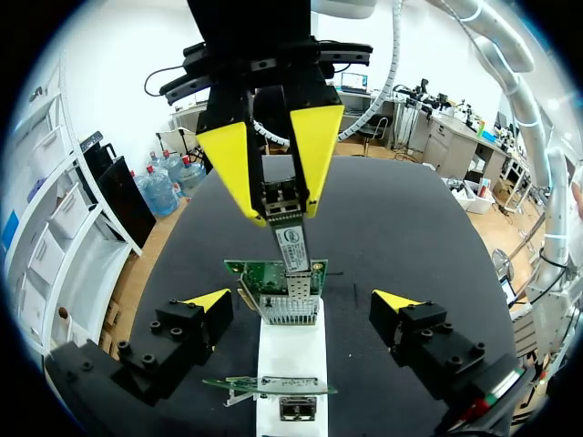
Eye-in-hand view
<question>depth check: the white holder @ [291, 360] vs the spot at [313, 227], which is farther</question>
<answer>The spot at [313, 227]</answer>
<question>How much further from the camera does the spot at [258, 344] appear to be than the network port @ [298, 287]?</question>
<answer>About 0.062 m</answer>
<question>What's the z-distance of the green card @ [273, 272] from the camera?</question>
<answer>About 0.126 m</answer>
